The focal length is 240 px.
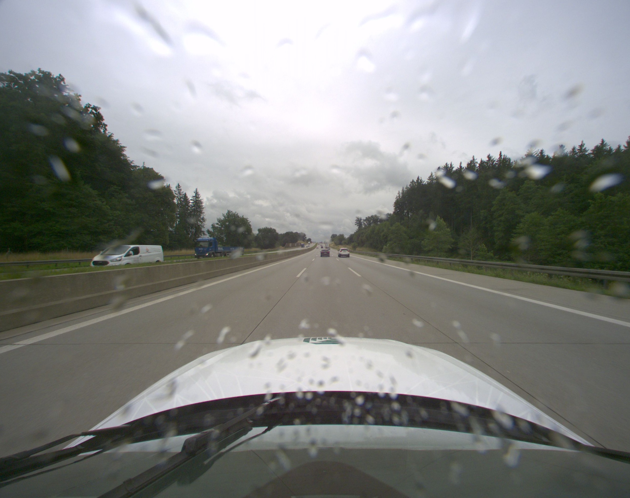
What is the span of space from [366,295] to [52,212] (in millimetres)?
47878

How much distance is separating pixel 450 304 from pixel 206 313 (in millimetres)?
6349

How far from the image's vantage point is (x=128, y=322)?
508 centimetres

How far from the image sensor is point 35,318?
17.0ft

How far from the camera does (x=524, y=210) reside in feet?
172

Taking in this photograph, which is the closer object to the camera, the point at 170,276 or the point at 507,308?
the point at 507,308

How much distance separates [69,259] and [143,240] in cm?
2495

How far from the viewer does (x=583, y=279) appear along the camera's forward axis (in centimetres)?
856

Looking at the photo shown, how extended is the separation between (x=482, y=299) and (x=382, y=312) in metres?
3.60

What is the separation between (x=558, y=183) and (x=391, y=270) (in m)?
68.8

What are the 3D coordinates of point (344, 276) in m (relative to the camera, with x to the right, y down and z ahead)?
(1.39, 1.58, 13.27)

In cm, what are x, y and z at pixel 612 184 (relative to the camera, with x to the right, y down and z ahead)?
(6053, -1291, 4865)

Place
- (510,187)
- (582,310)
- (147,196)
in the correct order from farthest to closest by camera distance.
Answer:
(510,187)
(147,196)
(582,310)

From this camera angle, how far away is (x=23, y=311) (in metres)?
5.05

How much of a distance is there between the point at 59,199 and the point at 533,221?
245 ft

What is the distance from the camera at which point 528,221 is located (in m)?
39.2

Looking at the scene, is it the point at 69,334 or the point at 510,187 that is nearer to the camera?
the point at 69,334

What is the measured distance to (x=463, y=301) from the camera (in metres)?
6.68

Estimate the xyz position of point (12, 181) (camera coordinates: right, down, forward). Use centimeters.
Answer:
(-4668, -989, 3579)

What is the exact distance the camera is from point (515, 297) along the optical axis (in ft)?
23.4

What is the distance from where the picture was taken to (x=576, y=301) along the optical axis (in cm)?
654

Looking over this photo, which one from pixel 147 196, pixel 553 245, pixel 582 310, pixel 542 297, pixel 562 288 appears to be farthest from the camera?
pixel 147 196

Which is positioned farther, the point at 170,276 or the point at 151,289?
the point at 170,276
